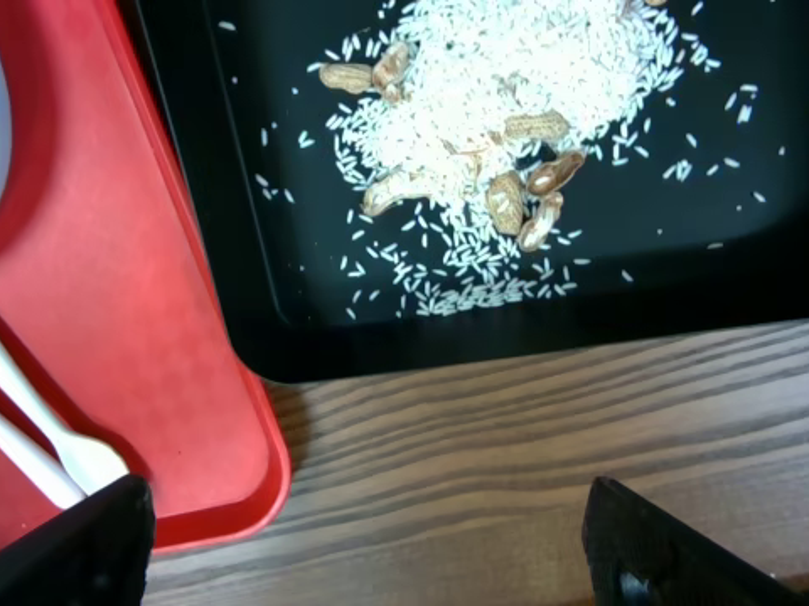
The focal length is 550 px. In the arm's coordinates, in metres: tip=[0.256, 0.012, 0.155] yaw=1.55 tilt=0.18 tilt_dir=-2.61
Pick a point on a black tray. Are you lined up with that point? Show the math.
Black tray: at (801, 47)
Going straight down, the gripper lands at: (402, 281)
Offset right in the image ≈ 0.149 m
Offset up in the image ≈ 0.096 m
Image right, in the arm's axes = (cos(yaw), sin(yaw)) = (cos(1.55), sin(1.55)) = (0.021, 1.000)
Image up, in the arm's axes = (-sin(yaw), cos(yaw)) = (-1.000, 0.021)
Move = offset right × image right + offset up × image up = 0.149 × (0.021, 1.000) + 0.096 × (-1.000, 0.021) = (-0.093, 0.151) m
Goal = tip + move = (0.256, 0.012) + (-0.093, 0.151) = (0.163, 0.163) m
Length of the move = √((-0.093)² + 0.151²) = 0.177 m
Lined up (within 0.02 m)? 0.177 ≥ 0.02, so no
